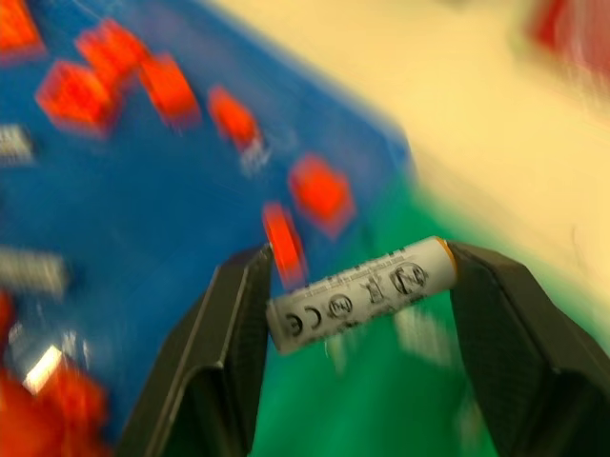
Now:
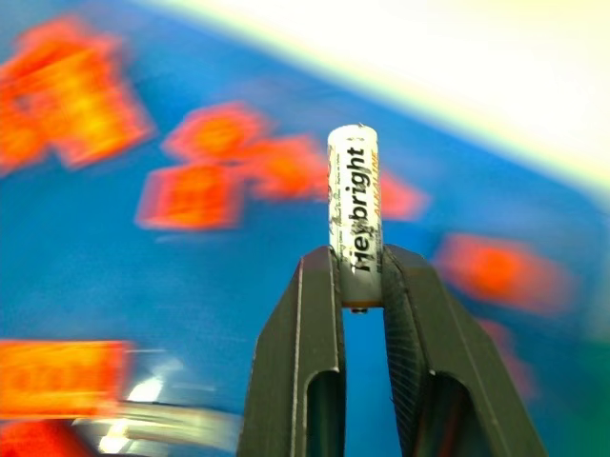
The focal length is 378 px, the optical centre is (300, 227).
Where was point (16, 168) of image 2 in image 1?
out of view
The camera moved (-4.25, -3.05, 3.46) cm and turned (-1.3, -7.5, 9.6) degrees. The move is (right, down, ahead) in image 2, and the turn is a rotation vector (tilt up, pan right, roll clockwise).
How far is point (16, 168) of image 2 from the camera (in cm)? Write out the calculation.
In image 1: out of view, so can't triangulate
Depth by eye ≈ 19.8 cm
